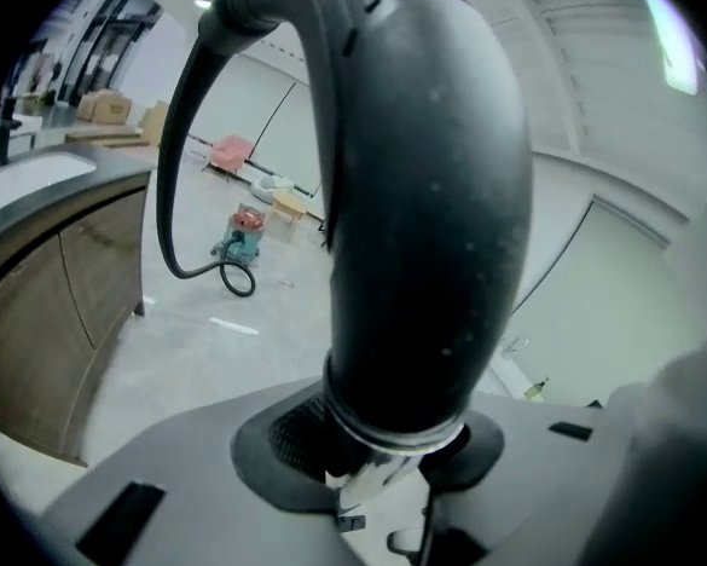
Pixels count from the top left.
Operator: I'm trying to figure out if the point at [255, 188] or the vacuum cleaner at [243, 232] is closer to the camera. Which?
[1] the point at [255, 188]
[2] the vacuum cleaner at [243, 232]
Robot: [2] the vacuum cleaner at [243, 232]
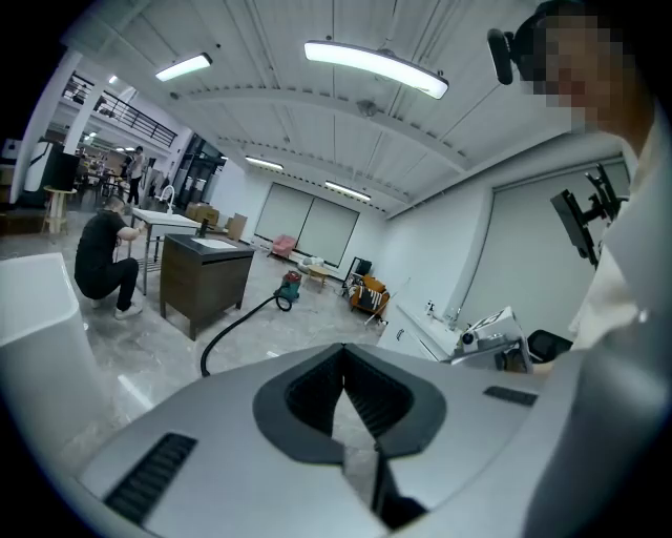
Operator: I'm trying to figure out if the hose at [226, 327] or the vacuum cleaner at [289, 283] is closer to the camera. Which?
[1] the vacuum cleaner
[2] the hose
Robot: [2] the hose
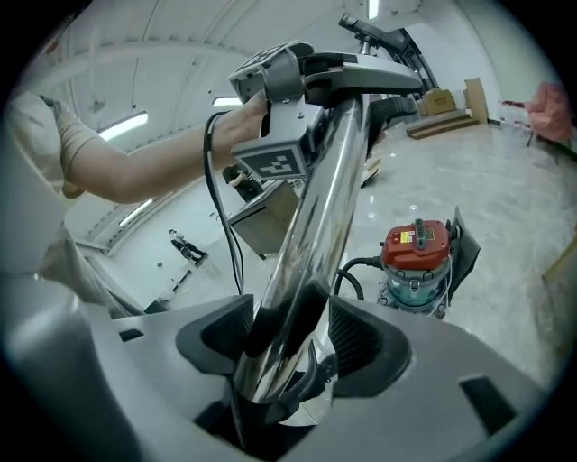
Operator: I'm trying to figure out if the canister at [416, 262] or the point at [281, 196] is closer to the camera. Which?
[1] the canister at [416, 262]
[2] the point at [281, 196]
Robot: [1] the canister at [416, 262]
